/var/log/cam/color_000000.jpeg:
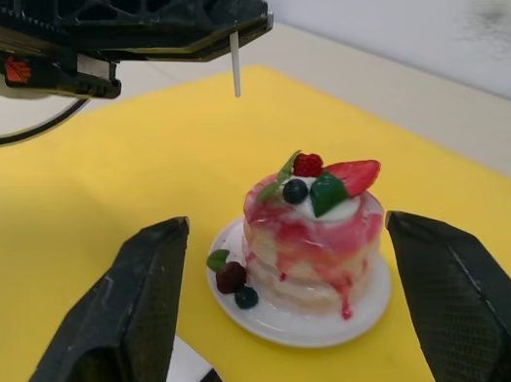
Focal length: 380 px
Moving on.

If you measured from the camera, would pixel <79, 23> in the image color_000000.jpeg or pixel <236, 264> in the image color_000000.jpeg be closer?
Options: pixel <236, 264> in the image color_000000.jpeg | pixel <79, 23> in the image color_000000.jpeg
pixel <79, 23> in the image color_000000.jpeg
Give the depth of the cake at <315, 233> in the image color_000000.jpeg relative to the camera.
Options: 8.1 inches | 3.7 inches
8.1 inches
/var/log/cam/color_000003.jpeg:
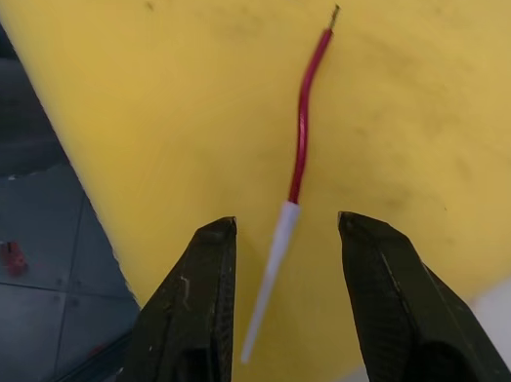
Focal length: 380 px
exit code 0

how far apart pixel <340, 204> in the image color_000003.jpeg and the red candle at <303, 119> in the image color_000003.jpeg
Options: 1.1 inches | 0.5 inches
1.1 inches
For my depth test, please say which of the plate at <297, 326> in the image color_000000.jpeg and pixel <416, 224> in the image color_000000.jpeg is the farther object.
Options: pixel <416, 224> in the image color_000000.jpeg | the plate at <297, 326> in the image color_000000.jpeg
the plate at <297, 326> in the image color_000000.jpeg
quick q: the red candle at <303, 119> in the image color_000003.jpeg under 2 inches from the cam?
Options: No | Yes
No
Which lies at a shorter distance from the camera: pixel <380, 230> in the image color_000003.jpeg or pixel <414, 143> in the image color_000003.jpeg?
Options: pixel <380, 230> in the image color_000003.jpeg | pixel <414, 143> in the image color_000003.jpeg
pixel <380, 230> in the image color_000003.jpeg
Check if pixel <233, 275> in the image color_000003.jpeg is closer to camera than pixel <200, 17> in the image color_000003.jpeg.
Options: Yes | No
Yes
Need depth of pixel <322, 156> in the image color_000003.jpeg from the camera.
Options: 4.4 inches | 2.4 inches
4.4 inches
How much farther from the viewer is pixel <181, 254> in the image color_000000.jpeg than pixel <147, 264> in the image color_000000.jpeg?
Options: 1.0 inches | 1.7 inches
1.0 inches
